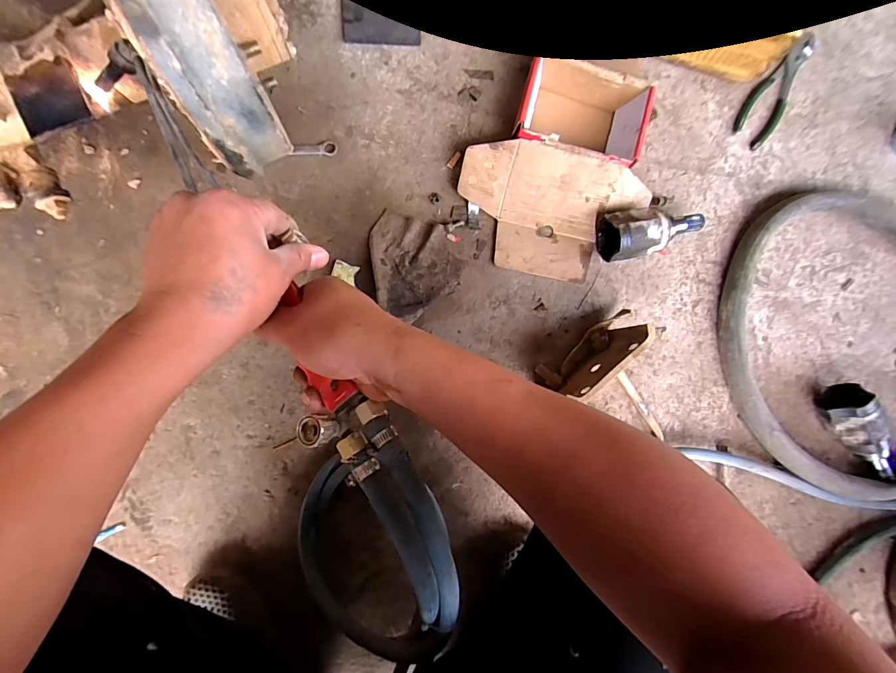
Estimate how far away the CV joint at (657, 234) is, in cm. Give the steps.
Edge pixels: (595, 241), (705, 222)
Real size across the view ≈ 17.7 cm
Size in pixels = √((705 - 595)² + (241 - 222)²) = 112 px
Focal length ≈ 400 px
Distance from the camera = focal length × real size / size in pixels = 400 × 17.7 / 112 = 63.2 cm
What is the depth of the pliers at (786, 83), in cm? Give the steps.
Edge pixels: (815, 40), (749, 144)
Real size across the view ≈ 21.4 cm
Size in pixels = √((815 - 749)² + (144 - 40)²) = 123 px
Distance from the camera = focal length × real size / size in pixels = 400 × 21.4 / 123 = 69.6 cm
